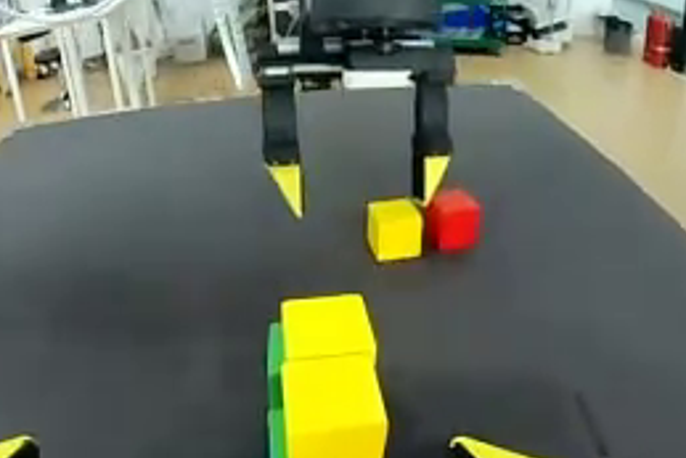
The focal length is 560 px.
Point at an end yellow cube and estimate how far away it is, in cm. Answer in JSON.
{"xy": [319, 324], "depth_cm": 19.3}
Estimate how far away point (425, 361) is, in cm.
29.1
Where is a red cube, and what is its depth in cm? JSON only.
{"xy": [454, 215], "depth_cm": 36.8}
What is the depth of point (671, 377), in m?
0.249
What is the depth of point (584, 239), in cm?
37.0
